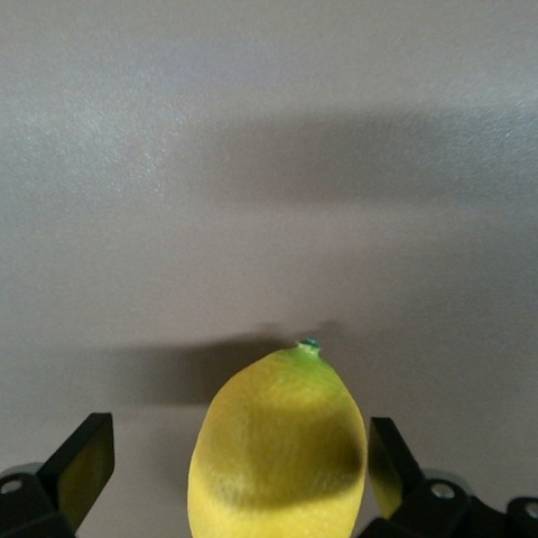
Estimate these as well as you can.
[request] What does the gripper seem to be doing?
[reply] picking up a lemon
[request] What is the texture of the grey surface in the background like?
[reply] finely grained and slightly shiny
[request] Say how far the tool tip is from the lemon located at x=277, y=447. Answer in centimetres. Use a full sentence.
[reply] The gap from the gripper tips to the lemon located at x=277, y=447 is around 3.6 cm.
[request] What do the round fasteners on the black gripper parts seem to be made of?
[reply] metal
